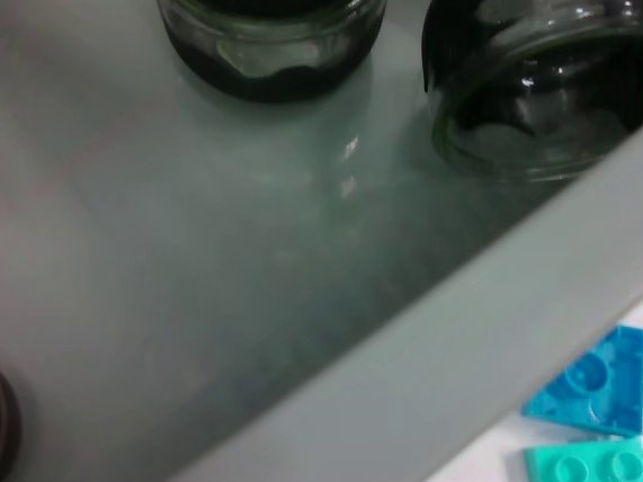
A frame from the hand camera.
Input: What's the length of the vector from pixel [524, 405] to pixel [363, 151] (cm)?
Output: ~10 centimetres
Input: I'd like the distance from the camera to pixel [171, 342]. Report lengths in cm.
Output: Roughly 21 centimetres from the viewpoint.
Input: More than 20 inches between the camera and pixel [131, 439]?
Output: No
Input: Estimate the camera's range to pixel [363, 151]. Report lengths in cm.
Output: I'd estimate 23 centimetres.
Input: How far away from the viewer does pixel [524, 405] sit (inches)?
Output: 8 inches.
